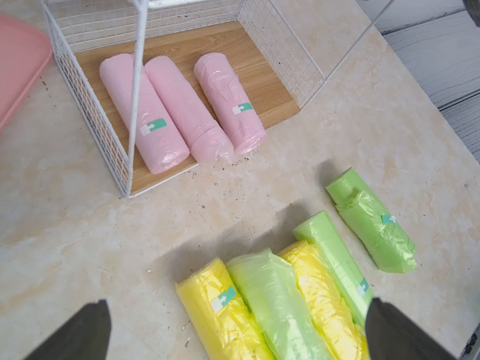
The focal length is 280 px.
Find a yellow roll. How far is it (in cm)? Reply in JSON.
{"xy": [233, 340], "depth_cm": 25.3}
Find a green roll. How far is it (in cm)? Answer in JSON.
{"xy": [263, 275], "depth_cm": 27.3}
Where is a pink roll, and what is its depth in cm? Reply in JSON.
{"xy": [159, 142], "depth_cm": 29.6}
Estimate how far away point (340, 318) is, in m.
0.30
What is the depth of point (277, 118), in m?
0.43
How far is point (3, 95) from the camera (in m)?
0.31
